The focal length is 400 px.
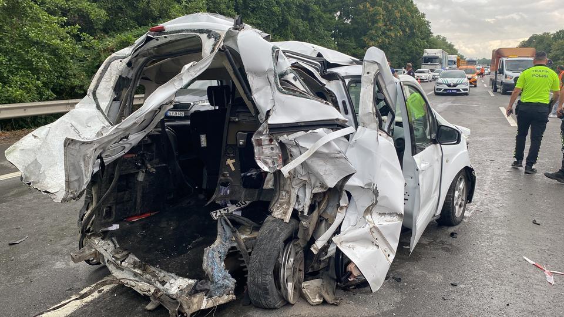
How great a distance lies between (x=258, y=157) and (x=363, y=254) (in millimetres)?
1064

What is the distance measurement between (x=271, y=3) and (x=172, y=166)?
19.2m

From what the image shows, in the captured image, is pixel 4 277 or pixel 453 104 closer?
pixel 4 277

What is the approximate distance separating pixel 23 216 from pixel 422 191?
4931 millimetres

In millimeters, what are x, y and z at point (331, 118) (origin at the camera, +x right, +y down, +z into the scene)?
(372, -301, 3004)

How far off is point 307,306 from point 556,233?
3381 millimetres

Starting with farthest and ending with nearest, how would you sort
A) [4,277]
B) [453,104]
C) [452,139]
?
[453,104] → [452,139] → [4,277]

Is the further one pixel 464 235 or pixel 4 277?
pixel 464 235

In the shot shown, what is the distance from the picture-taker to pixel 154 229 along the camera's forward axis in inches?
148

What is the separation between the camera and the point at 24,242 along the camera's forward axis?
4441mm

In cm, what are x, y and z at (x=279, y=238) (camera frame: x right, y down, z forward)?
(-2, 59, 292)

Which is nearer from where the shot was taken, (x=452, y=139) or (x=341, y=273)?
(x=341, y=273)

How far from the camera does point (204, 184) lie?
13.6 feet

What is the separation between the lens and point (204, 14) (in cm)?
322

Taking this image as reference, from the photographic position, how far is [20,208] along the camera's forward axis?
18.0ft

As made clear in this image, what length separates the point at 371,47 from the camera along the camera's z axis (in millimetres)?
3658

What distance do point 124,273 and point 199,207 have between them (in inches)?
45.8

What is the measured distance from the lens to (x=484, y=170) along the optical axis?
7387 mm

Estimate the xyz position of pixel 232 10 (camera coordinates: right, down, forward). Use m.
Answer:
(-2.35, -7.10, 18.97)

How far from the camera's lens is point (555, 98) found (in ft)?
24.1

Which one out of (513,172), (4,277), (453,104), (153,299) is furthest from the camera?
(453,104)

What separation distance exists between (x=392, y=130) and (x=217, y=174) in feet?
6.10

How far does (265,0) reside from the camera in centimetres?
2114
